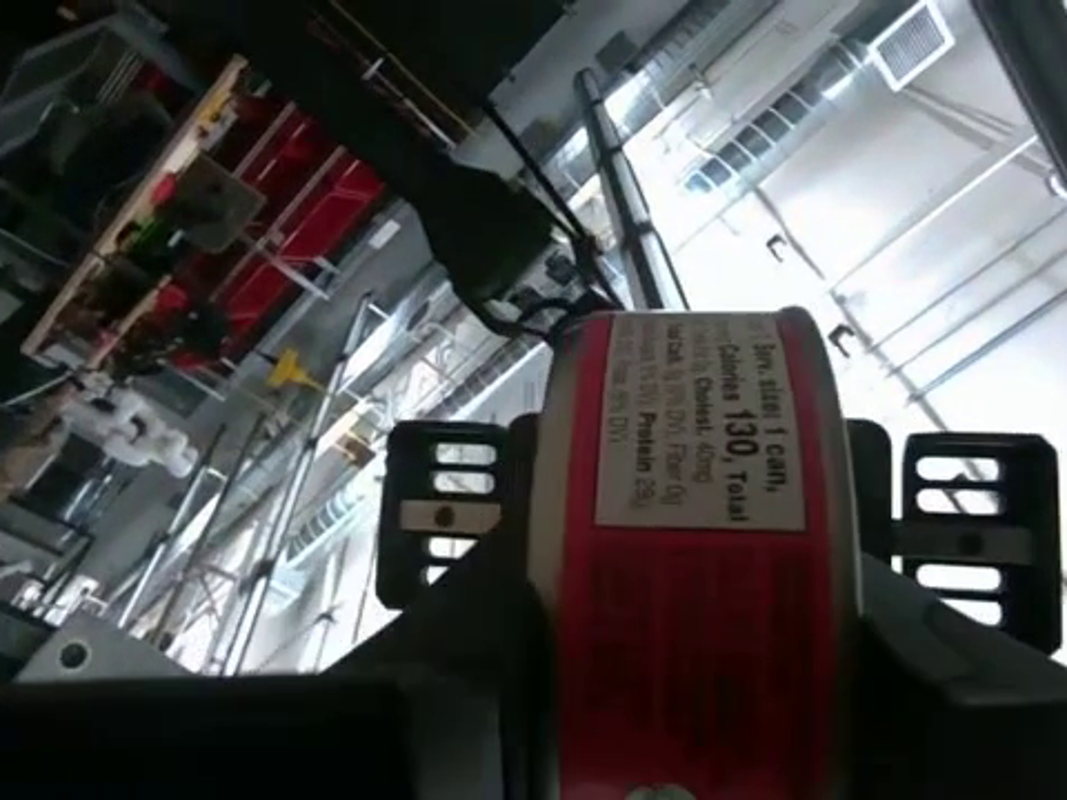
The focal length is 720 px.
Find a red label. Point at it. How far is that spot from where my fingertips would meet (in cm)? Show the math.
Where the fingertips would meet: pixel (662, 525), depth ≈ 10.9 cm
Red label: pixel (694, 623), depth ≈ 7.4 cm
Ahead = object depth - fingertip depth = 7.4 - 10.9 = -3.5 cm
Right of the fingertips ≈ 0.0 cm
Down from the fingertips ≈ 0.4 cm
Distance = sqrt(ahead^2 + right^2 + down^2) = sqrt((-3.5)^2 + 0.0^2 + 0.4^2) = 3.5 cm
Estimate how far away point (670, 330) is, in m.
0.098
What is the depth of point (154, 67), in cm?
297.4
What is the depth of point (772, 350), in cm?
9.4
